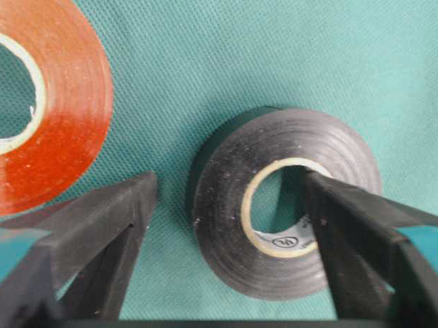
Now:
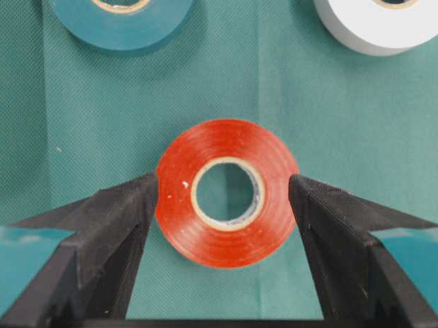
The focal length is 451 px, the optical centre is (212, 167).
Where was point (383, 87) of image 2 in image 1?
out of view
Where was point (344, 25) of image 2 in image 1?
out of view
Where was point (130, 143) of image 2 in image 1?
out of view
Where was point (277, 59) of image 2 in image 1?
out of view
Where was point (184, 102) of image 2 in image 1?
out of view
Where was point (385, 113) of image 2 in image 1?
[276, 24]
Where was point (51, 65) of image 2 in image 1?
out of view
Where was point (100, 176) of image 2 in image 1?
out of view
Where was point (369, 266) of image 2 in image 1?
on the gripper
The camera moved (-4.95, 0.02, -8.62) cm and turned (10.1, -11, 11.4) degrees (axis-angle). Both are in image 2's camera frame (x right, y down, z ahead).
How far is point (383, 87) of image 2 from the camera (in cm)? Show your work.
Match in image 1: out of view, so can't triangulate
Depth by eye ~ 24.9 cm
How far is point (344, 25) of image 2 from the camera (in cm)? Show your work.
Match in image 1: out of view, so can't triangulate
Depth by eye ~ 22.8 cm
